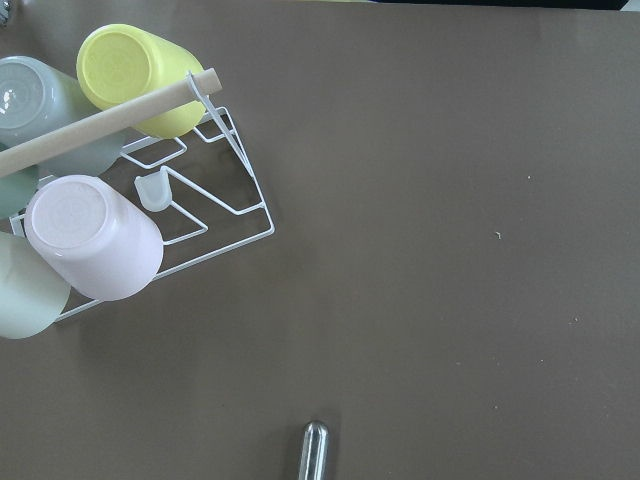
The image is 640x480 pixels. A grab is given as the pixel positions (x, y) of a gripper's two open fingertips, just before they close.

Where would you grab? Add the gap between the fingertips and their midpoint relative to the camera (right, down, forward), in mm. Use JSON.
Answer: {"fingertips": [[177, 157], [181, 238]], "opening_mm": 56, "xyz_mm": [-95, -31, 313]}

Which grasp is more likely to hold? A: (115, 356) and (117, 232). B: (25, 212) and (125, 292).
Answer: B

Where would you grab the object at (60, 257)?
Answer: [[67, 289], [90, 171]]

